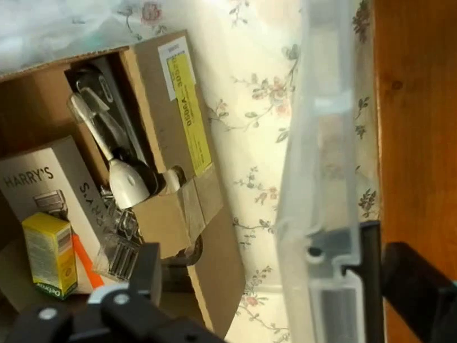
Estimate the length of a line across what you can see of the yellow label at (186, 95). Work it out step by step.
Actual span: about 10.4 cm
Edges: (176, 55), (204, 169)
Apparent span = sqrt((204 - 176)^2 + (169 - 55)^2) = 117 px
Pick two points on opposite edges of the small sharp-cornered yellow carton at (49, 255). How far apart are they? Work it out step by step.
Actual span: about 4.8 cm
Edges: (29, 259), (73, 251)
Apparent span = sqrt((73 - 29)^2 + (259 - 251)^2) = 45 px
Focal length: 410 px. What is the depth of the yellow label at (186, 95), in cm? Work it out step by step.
Depth = focal length * actual span / apparent span = 410 * 10.4 / 117 = 36.4 cm
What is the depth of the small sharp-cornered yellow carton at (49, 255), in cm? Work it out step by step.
Depth = focal length * actual span / apparent span = 410 * 4.8 / 45 = 43.7 cm
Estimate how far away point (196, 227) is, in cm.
36.4
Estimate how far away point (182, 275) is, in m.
0.48
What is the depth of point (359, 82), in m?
0.36
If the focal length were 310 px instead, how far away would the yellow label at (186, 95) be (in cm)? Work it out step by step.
Depth = focal length * actual span / apparent span = 310 * 10.4 / 117 = 27.6 cm
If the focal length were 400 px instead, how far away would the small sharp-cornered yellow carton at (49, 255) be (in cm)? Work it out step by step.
Depth = focal length * actual span / apparent span = 400 * 4.8 / 45 = 42.7 cm
